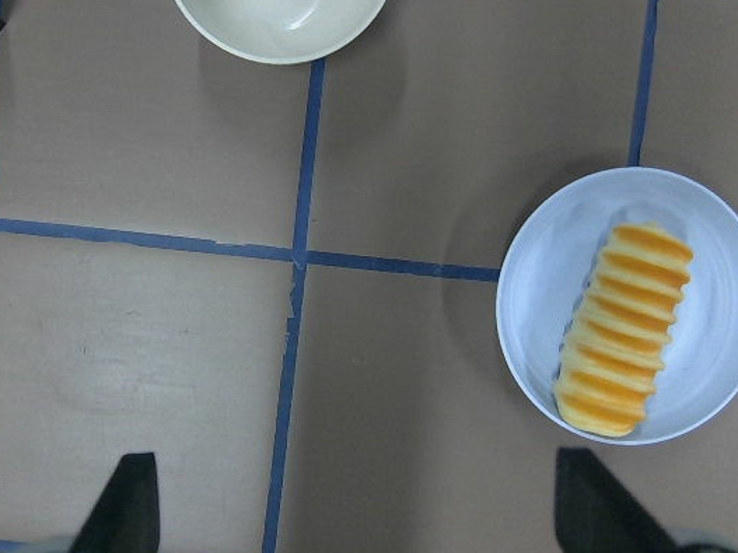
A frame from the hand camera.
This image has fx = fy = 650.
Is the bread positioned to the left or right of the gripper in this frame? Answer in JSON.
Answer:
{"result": "right"}
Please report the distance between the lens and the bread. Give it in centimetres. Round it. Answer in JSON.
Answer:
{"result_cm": 45}
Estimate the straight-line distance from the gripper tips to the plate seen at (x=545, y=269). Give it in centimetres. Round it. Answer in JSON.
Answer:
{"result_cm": 37}
